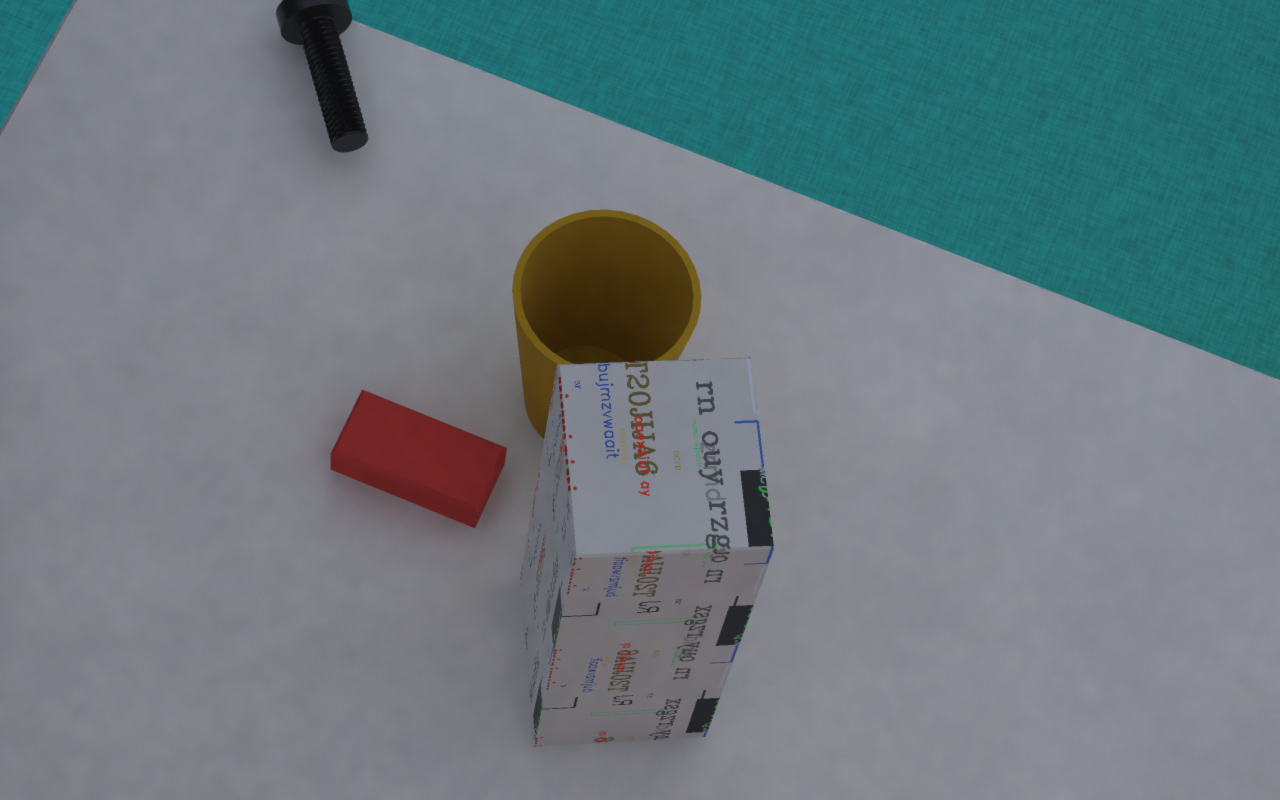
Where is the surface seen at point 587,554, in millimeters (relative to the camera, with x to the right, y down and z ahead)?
(-17, 50, 1004)

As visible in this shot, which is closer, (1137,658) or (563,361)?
(563,361)

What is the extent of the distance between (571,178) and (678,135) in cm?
75.2

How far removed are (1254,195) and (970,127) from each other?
19.3 centimetres

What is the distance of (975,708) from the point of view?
119.9 centimetres

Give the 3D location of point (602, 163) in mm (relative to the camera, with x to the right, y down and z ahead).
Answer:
(-16, -98, 1285)

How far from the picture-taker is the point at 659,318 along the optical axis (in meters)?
1.20

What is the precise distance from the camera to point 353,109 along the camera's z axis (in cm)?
126.0

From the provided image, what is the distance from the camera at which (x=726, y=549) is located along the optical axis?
1.01 metres

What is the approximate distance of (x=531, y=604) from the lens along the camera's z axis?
116.0 centimetres

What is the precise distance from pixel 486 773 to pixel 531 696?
0.111 ft

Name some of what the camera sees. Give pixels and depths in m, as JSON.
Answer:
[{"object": "box", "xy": [643, 548], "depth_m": 1.006}, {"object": "bolt", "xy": [327, 64], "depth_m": 1.266}]

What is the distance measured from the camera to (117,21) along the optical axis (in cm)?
129.1

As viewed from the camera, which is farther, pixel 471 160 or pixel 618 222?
pixel 471 160

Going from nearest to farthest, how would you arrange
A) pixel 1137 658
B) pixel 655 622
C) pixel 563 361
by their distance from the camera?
1. pixel 655 622
2. pixel 563 361
3. pixel 1137 658

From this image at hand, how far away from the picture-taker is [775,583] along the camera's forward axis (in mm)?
1212

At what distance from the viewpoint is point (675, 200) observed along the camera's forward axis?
4.202 ft

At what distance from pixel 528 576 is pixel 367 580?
69 mm
